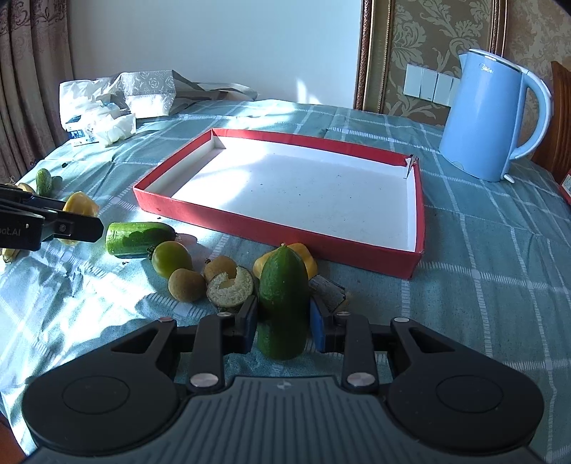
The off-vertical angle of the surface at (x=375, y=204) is 88 deg.
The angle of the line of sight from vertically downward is 47 deg.
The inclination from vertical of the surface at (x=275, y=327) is 29 deg.
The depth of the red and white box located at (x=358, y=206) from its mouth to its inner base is 1.2 inches.
